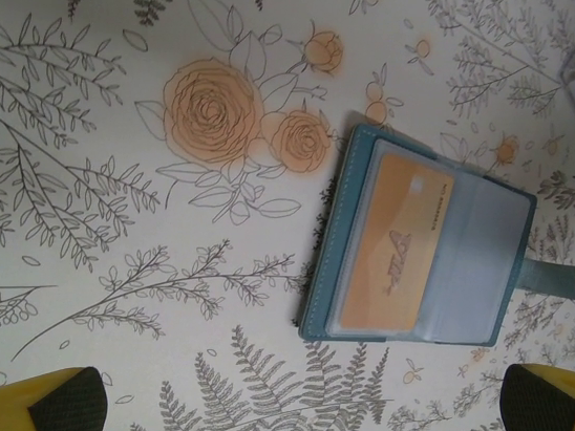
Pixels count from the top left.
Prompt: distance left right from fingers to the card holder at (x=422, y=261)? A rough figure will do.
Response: 7 cm right

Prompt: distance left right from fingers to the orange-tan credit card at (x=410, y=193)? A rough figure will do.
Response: 6 cm right

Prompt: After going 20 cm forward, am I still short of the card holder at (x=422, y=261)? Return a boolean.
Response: false

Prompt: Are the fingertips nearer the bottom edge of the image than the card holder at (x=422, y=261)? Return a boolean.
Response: true

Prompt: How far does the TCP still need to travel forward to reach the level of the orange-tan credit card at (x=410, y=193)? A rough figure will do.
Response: approx. 12 cm

